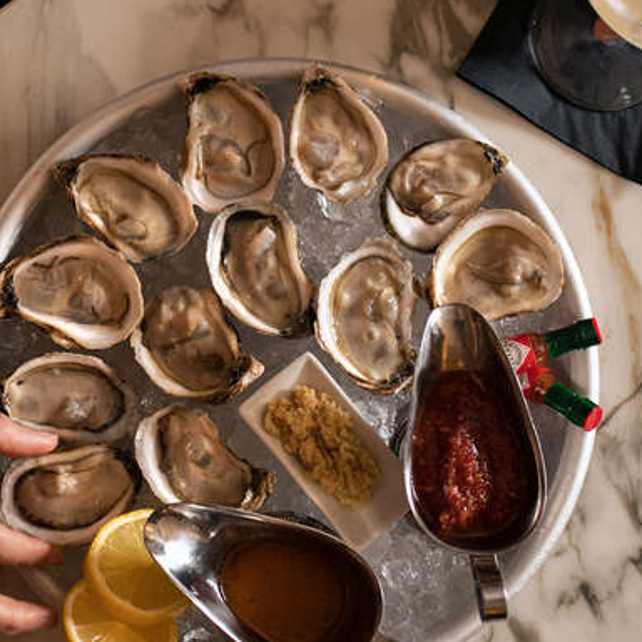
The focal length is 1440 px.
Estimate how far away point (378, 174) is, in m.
0.795
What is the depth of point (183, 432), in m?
0.783
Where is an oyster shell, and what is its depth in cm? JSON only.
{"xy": [370, 316], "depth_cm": 80.8}
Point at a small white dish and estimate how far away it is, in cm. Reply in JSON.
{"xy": [330, 507], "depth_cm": 75.9}
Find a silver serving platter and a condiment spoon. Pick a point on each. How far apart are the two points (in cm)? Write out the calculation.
Silver serving platter: at (325, 234), depth ≈ 80.9 cm
Condiment spoon: at (497, 383), depth ≈ 75.2 cm
Difference in the image plane ≈ 12.0 cm
Depth difference = 80.9 - 75.2 = 5.7 cm
Straight-line distance = √(difference in the image plane² + depth difference²) = √(12.0² + 5.7²) = 13.3 cm
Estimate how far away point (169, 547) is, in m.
0.733
